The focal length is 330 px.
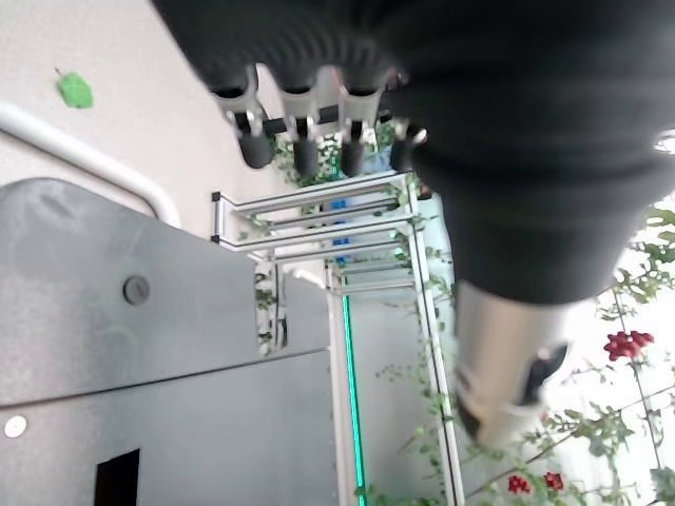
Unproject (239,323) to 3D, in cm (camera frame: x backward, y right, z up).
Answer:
(-39.1, -12.4, -6.1)

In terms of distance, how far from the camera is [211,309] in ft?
1.125

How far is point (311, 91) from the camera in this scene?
0.126 m

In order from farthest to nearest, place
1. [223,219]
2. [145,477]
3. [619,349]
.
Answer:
1. [223,219]
2. [619,349]
3. [145,477]

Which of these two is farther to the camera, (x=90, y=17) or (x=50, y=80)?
(x=90, y=17)

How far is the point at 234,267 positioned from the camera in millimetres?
398

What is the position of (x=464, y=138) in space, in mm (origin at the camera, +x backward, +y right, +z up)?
(-61, 22, 24)

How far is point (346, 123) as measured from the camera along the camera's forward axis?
14.5 centimetres

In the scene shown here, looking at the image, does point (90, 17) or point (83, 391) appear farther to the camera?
point (90, 17)

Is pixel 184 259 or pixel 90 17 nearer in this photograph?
pixel 184 259

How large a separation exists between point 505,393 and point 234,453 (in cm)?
35.1

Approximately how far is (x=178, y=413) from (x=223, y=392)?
0.064 meters

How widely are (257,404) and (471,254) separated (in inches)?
15.60

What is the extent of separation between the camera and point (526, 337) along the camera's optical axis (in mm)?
73

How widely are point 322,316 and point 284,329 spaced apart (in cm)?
20.4

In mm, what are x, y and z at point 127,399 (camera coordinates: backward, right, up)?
(-239, -157, -92)

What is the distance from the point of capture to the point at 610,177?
55 millimetres

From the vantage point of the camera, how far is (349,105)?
133 millimetres

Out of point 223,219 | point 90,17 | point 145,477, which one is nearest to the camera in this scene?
point 145,477

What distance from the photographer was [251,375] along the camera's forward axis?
39.9cm

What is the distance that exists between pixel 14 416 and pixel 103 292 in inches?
3.35

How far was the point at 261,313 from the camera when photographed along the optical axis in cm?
44.5

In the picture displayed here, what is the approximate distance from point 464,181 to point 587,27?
27mm
